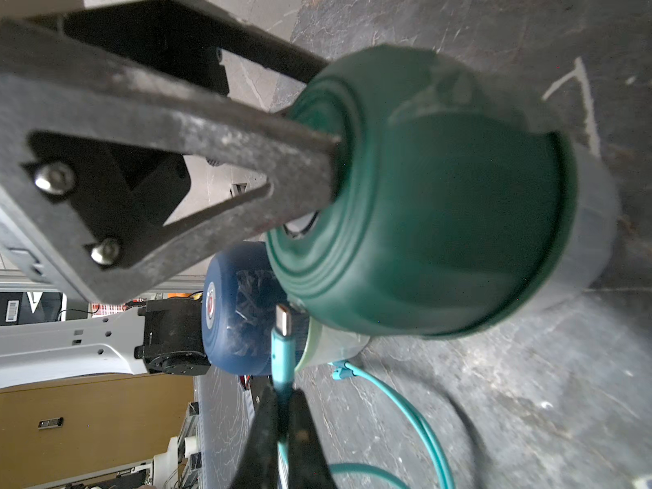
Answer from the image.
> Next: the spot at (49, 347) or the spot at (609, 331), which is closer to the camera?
spot at (609, 331)
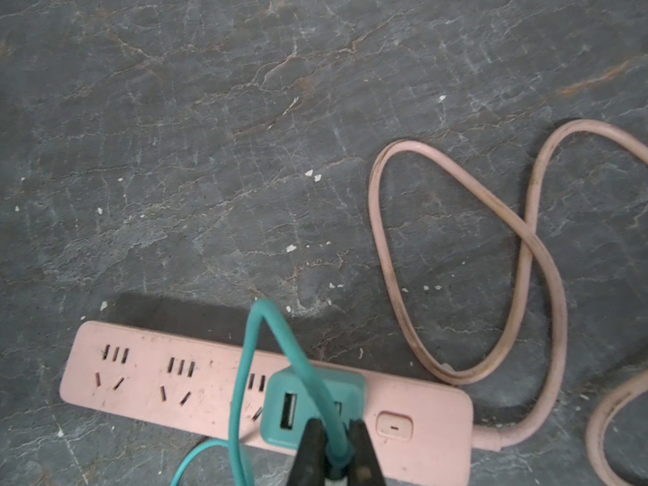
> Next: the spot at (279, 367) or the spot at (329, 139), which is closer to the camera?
spot at (279, 367)
